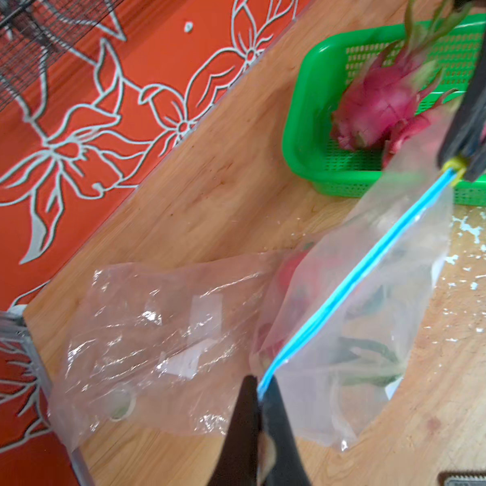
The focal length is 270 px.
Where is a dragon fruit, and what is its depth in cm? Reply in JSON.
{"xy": [384, 93], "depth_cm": 36.8}
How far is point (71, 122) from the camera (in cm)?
44.8
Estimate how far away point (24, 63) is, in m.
0.370
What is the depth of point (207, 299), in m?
0.423
